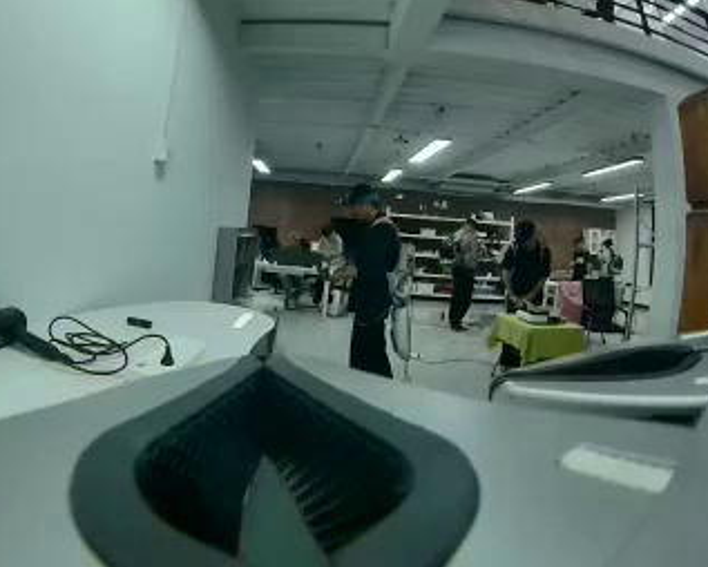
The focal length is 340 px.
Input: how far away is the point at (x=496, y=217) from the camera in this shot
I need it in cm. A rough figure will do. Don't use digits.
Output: five hundred twenty-one centimetres
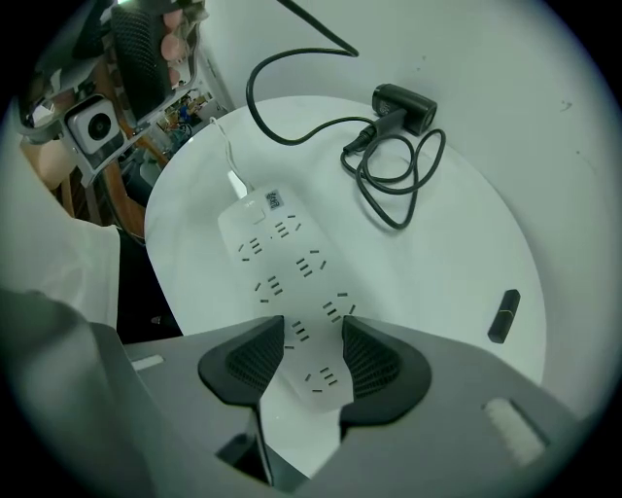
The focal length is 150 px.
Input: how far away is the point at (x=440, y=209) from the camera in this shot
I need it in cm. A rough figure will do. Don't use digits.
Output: thirteen centimetres
